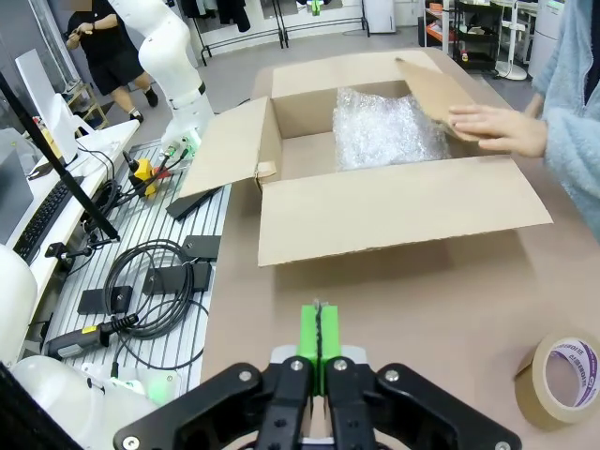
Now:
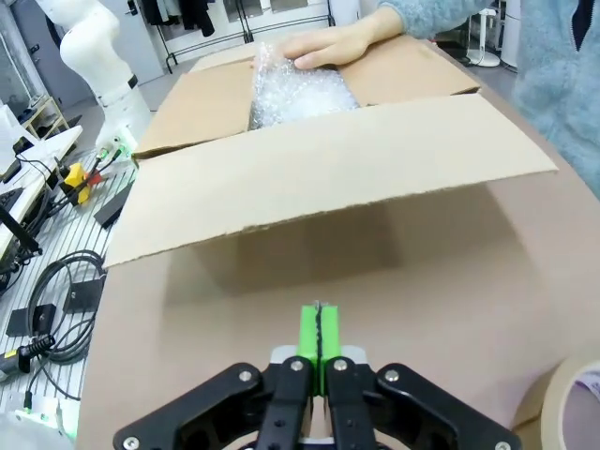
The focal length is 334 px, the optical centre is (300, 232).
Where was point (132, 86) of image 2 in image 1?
[202, 93]
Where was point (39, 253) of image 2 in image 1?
[117, 240]
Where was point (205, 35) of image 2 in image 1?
[241, 30]
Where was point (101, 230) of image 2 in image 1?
[174, 222]
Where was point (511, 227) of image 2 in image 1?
[522, 246]
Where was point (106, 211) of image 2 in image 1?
[179, 206]
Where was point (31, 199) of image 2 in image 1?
[94, 188]
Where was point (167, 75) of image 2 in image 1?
[201, 67]
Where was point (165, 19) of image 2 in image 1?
[202, 12]
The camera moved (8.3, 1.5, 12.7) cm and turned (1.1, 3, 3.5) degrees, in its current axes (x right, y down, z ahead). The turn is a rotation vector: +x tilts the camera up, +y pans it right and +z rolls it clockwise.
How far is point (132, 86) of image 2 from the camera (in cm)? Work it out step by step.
Same point in image 1: (202, 93)
Lens distortion: too large to triangulate
Depth by eye: about 70.9 cm
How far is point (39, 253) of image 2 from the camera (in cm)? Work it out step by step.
Same point in image 1: (117, 240)
Lens distortion: too large to triangulate
Depth by eye: about 53.0 cm
